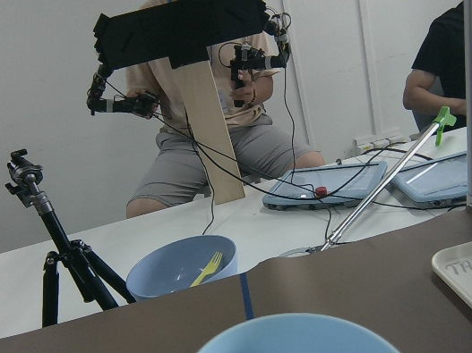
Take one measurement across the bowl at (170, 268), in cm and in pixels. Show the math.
Actual span: about 19.3 cm
Opposite edges: (126, 280), (236, 249)
Span in the image = sqrt((236 - 126)^2 + (280 - 249)^2) = 114 px
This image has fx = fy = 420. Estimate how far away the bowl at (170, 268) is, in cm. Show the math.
Distance from the camera = focal length * actual span / span in the image = 420 * 19.3 / 114 = 71.1 cm
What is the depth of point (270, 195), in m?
1.08
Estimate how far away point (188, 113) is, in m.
1.11
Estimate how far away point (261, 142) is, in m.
1.46
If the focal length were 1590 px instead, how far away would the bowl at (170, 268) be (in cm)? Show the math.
Distance from the camera = focal length * actual span / span in the image = 1590 * 19.3 / 114 = 269.2 cm
